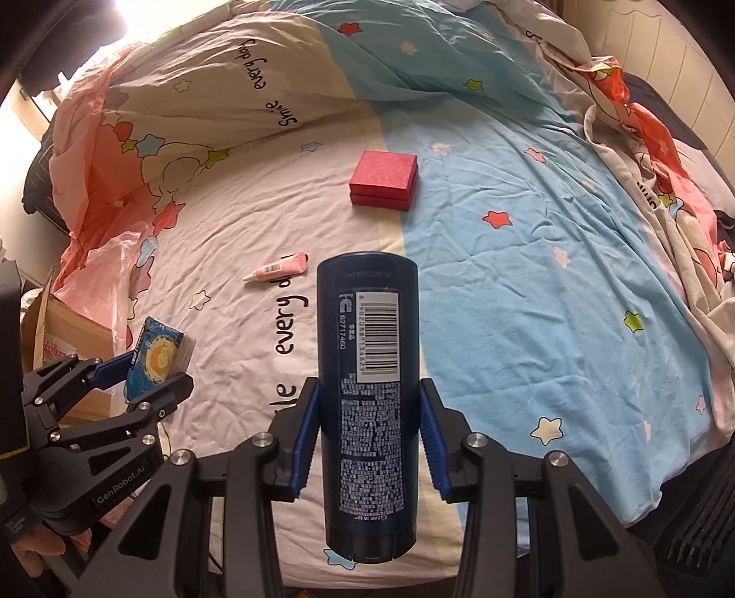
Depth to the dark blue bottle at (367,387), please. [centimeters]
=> 9.6 cm.
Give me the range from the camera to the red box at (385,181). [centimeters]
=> 28.8 cm.
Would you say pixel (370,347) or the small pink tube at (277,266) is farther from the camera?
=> The small pink tube at (277,266).
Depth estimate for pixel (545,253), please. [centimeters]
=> 26.3 cm.
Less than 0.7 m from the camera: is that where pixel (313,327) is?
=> Yes.
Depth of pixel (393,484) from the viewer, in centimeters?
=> 9.1 cm.
